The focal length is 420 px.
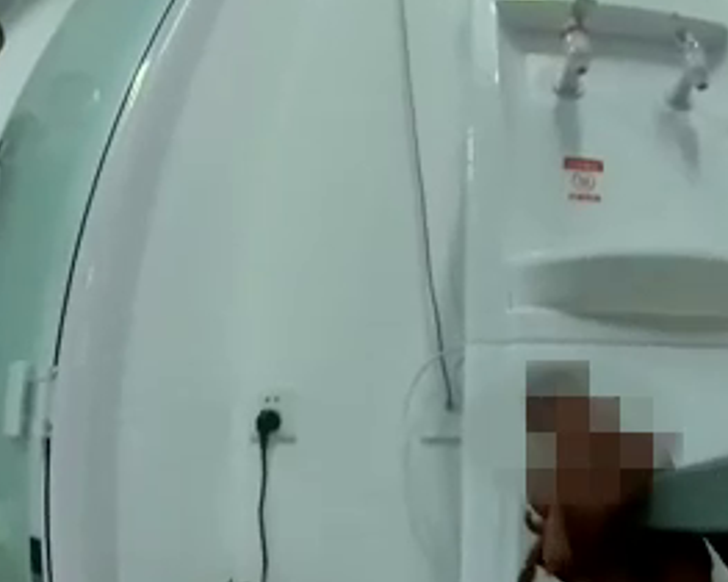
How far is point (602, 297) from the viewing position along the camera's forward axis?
248mm

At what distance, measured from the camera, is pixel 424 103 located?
739mm

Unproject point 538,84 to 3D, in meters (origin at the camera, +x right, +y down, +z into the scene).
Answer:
(0.153, -0.200, 0.366)

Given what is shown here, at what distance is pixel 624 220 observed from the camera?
0.30m

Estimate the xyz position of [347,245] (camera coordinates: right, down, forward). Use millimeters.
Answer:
(-27, -73, 691)

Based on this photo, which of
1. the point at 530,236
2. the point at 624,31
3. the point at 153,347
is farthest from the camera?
the point at 153,347

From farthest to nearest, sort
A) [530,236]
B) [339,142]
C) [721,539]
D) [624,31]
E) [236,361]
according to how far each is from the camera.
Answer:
[339,142] → [236,361] → [624,31] → [530,236] → [721,539]

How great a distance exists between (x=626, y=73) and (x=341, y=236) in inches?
18.32

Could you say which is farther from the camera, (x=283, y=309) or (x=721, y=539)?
(x=283, y=309)

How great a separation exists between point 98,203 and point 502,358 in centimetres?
51.8

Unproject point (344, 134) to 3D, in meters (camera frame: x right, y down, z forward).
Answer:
(-0.039, -0.282, 0.771)

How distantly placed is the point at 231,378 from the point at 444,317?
14.16 inches

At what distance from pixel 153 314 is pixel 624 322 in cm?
55.9

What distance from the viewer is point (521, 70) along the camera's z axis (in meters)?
0.37

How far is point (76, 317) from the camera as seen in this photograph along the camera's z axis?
46.7 centimetres

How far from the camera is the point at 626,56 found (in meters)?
0.36

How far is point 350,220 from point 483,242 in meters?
0.43

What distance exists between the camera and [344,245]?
0.69m

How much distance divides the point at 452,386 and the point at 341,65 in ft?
2.21

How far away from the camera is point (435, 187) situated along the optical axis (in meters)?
0.67

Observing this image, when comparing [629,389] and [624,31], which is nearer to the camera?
[629,389]

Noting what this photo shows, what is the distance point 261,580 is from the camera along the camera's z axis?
56.0 cm

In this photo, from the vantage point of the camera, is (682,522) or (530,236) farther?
(530,236)
